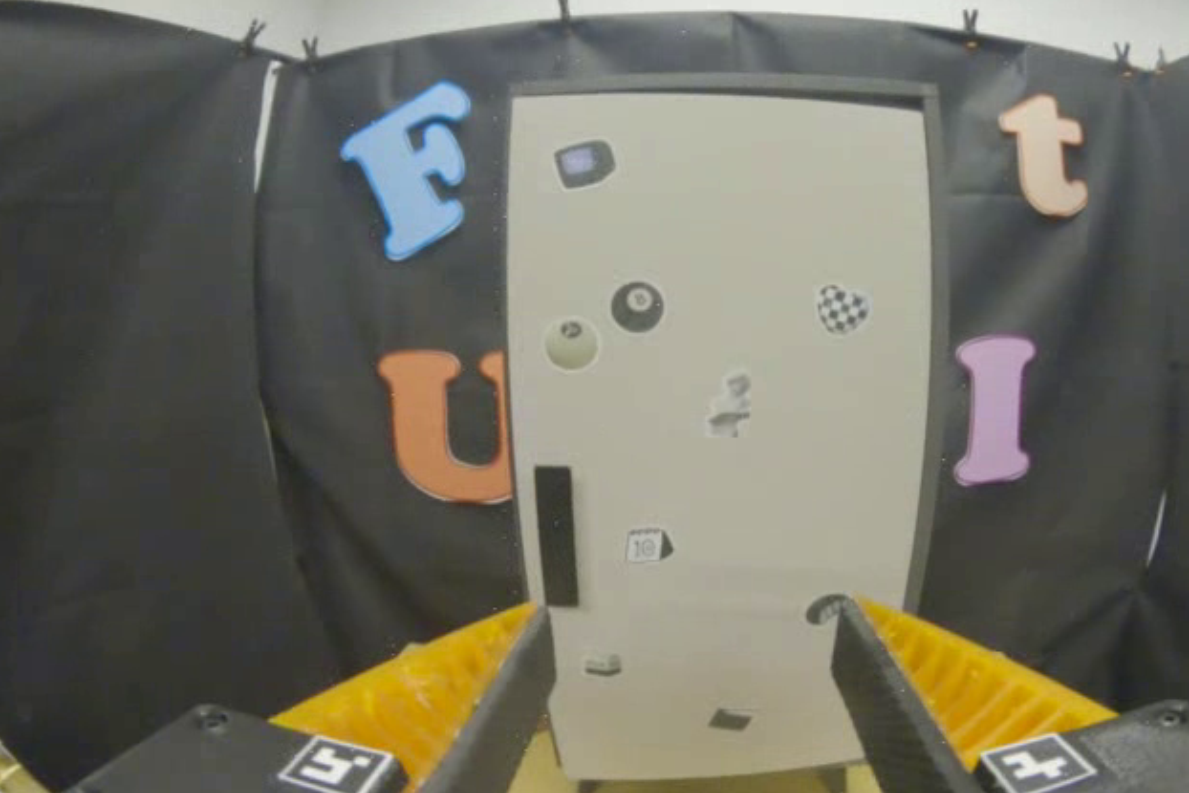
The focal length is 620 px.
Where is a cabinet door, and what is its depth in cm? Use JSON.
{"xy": [754, 228], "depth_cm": 48.0}
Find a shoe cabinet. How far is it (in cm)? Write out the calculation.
Location: (723, 440)
Edge pixels: (509, 428), (929, 428)
Size in the image = 929 - 509 = 420 px
Physical size ≈ 36.2 cm
Depth = focal length * physical size / size in the image = 620 * 36.2 / 420 = 53.4 cm
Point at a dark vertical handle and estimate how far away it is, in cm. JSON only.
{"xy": [557, 537], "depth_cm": 51.2}
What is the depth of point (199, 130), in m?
0.776
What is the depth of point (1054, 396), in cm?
100.2
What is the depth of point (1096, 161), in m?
0.944
